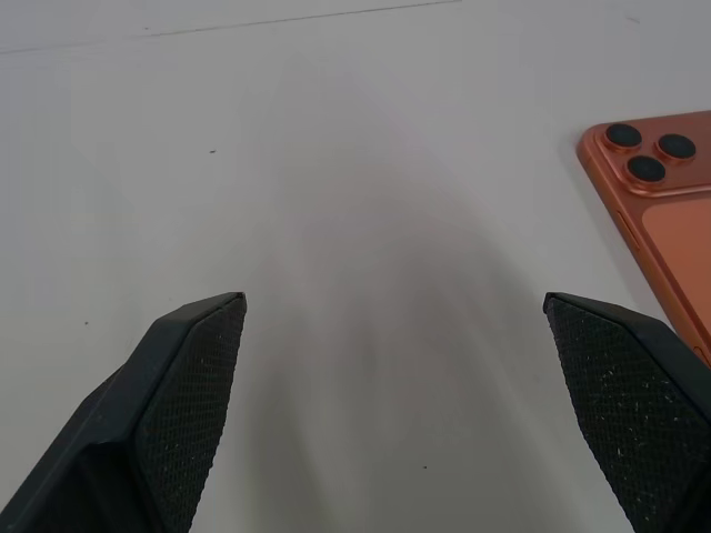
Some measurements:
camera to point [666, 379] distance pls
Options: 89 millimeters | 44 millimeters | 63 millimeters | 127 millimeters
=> 63 millimeters
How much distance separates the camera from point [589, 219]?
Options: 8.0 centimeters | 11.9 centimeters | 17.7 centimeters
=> 17.7 centimeters
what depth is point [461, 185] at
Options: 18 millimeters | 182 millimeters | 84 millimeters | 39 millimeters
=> 182 millimeters
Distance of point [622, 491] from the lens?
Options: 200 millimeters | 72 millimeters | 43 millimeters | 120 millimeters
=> 72 millimeters
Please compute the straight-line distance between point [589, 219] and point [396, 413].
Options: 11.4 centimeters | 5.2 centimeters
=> 11.4 centimeters
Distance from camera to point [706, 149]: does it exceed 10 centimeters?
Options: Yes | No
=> Yes
